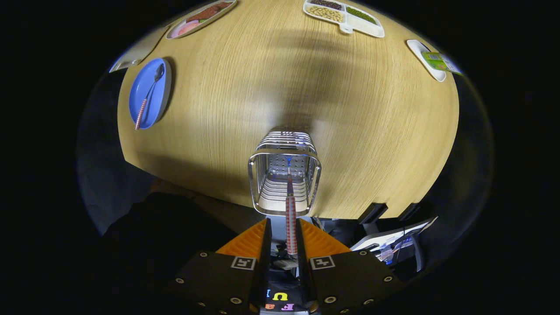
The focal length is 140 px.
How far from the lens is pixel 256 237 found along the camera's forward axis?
101 millimetres

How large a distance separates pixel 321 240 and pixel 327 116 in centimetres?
18.6

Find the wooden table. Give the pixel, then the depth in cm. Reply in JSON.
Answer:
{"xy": [372, 122], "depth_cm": 19.2}

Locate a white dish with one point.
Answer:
[437,75]

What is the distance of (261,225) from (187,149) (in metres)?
0.246

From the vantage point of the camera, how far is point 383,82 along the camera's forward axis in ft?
0.497

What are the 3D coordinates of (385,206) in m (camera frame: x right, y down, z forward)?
(0.258, 0.125, 0.281)

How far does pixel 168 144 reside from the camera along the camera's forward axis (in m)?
0.254

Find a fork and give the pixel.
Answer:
(291,214)

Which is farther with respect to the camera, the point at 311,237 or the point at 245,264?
the point at 311,237

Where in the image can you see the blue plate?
[137, 87]

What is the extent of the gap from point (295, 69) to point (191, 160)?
28.5 cm

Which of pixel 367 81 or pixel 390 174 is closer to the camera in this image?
pixel 367 81

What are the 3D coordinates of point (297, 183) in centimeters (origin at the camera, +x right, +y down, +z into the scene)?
(2.3, 3.9, 23.3)

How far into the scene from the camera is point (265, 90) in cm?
18.7

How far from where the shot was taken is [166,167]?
0.293m

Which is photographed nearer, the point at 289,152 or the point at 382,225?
the point at 289,152

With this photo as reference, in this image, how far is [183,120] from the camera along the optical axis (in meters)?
0.223

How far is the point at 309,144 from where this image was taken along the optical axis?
0.165 metres

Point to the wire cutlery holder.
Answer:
(258, 174)

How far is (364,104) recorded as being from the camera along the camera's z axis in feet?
0.587

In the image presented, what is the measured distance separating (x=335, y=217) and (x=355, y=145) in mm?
217
